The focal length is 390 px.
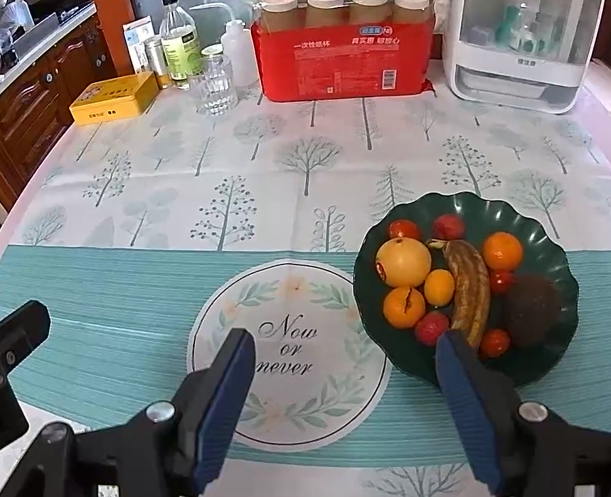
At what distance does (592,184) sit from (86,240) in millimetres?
749

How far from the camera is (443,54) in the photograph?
0.593m

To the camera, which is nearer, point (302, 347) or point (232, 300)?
point (302, 347)

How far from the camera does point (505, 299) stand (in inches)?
12.95

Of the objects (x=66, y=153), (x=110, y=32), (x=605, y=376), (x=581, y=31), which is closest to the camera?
(x=605, y=376)

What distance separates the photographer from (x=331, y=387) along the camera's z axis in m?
0.339

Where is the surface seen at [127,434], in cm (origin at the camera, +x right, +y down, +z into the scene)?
(-4.2, 4.3, 7.5)

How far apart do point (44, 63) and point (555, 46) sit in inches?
73.55

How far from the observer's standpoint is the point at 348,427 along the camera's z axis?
1.030 ft

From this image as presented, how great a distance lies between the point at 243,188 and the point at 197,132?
181 mm

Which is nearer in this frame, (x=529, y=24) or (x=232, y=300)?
(x=232, y=300)

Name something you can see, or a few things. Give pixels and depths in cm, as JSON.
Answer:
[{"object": "round printed mat", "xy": [291, 350], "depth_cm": 36.5}, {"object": "dark green bowl", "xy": [564, 269], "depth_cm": 35.1}, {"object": "banana", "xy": [470, 288], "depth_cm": 33.7}, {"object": "dark avocado", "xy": [532, 310], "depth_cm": 29.9}, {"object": "fruit plate", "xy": [470, 206], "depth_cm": 42.4}, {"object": "red pack", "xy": [344, 68], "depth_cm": 57.1}]

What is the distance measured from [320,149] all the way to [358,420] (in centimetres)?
37.5

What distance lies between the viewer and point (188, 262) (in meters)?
0.445

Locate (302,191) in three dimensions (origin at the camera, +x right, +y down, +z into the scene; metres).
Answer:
(-0.004, -0.073, 0.495)

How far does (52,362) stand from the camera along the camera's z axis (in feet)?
1.230

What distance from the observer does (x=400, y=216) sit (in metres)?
0.422

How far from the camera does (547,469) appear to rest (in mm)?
57
